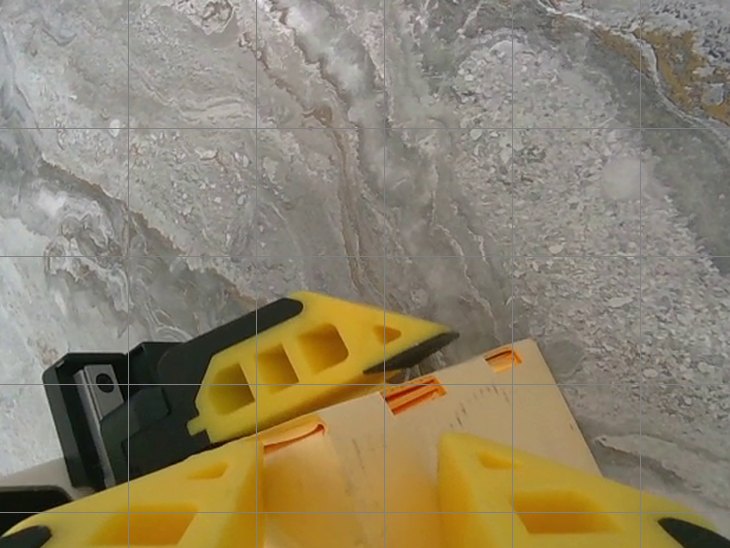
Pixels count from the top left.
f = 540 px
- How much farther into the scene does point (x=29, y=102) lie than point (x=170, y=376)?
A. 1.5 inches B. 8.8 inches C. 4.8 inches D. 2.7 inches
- B
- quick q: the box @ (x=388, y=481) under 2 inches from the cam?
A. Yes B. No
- B
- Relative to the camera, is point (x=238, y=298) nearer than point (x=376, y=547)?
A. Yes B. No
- B
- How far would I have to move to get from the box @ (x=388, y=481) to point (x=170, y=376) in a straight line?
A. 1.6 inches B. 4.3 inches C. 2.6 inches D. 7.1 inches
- C
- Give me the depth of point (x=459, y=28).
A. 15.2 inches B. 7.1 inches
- B
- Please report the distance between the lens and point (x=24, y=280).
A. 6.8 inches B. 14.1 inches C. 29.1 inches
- B
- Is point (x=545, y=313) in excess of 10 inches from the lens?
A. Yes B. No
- B
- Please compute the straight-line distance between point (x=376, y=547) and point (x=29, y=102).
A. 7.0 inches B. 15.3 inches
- B
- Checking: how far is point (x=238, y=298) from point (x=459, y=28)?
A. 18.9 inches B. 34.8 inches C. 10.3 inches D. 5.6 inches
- D
